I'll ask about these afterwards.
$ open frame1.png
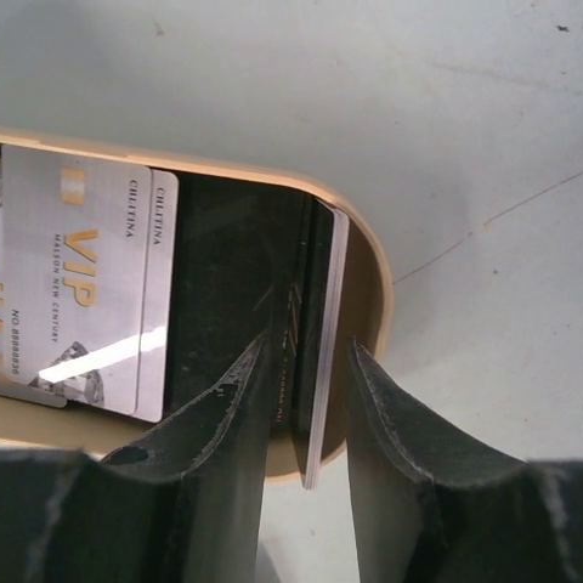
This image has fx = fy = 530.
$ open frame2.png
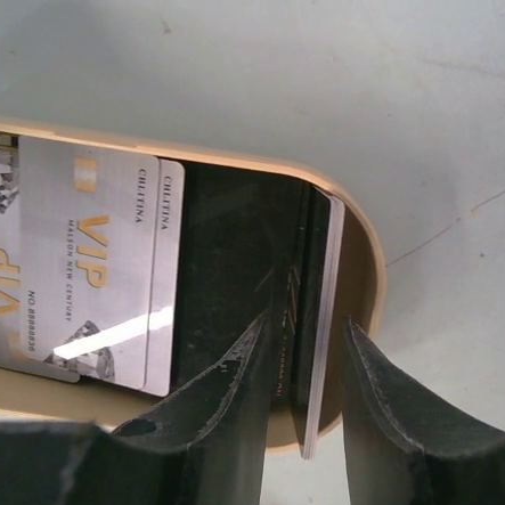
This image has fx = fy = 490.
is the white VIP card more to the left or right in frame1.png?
Left
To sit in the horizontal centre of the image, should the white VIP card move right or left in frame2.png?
Right
